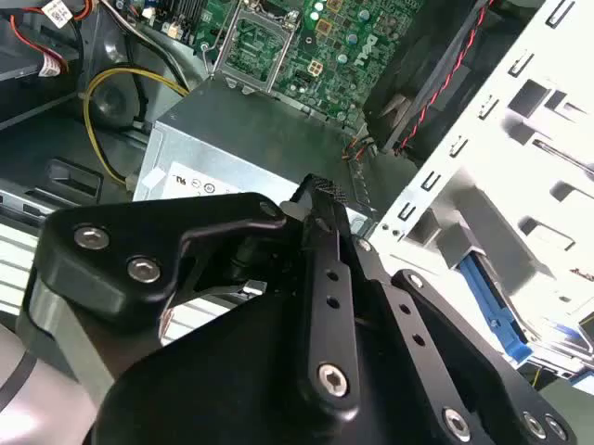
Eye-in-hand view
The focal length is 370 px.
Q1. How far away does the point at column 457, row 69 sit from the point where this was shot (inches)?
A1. 6.9 in

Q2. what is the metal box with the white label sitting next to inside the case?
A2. the metal box is next to the green circuit board.

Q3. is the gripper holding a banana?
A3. no, there's no banana in the gripper.

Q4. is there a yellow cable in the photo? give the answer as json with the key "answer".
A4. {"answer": "yes"}

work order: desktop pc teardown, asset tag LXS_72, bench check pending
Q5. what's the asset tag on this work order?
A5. the asset tag is LXS_72.

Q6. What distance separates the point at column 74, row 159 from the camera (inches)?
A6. 11.4 in

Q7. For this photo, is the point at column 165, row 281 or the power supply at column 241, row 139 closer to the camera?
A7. the point at column 165, row 281

